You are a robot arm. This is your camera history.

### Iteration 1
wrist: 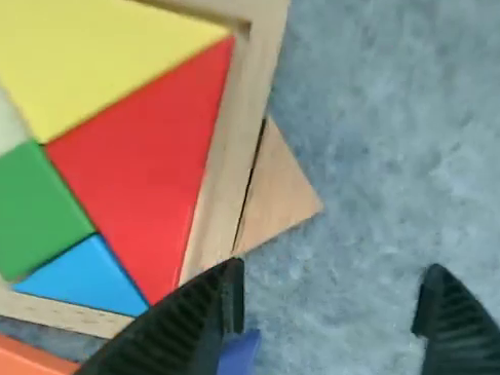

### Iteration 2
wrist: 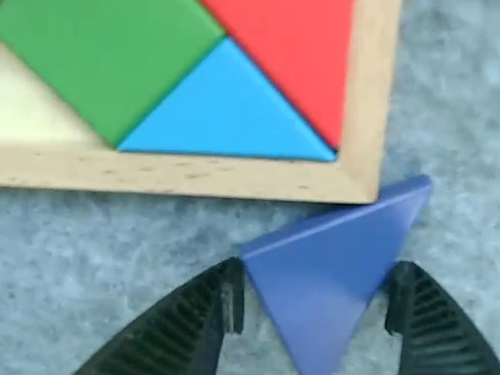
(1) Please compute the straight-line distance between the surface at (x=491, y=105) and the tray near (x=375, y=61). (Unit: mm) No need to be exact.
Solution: roughly 30 mm
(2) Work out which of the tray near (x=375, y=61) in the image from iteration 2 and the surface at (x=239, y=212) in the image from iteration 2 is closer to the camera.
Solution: the tray near (x=375, y=61) in the image from iteration 2
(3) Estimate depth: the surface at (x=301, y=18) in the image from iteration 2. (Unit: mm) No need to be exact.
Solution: roughly 90 mm
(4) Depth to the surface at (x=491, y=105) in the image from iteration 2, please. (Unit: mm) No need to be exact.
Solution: roughly 100 mm
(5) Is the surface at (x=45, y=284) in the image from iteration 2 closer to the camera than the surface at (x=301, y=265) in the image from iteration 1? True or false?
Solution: true
